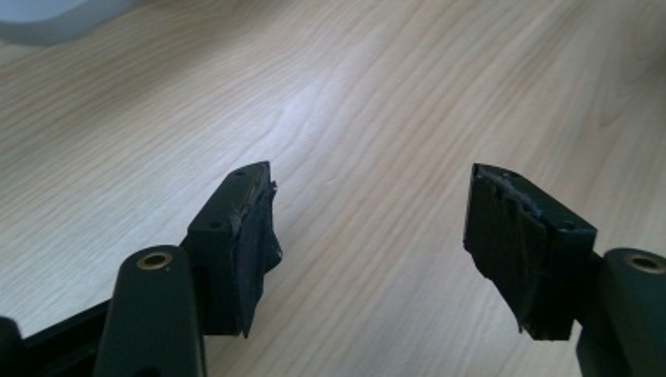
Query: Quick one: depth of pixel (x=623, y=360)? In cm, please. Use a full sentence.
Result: Looking through the camera, pixel (x=623, y=360) is about 6.1 cm away.
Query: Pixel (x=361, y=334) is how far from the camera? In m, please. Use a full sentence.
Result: Pixel (x=361, y=334) is at a depth of 0.139 m.
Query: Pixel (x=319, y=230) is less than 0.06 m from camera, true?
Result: no
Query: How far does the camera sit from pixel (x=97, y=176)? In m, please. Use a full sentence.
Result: The z-distance from the camera to pixel (x=97, y=176) is 0.129 m.
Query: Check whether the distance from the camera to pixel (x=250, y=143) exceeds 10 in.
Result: no
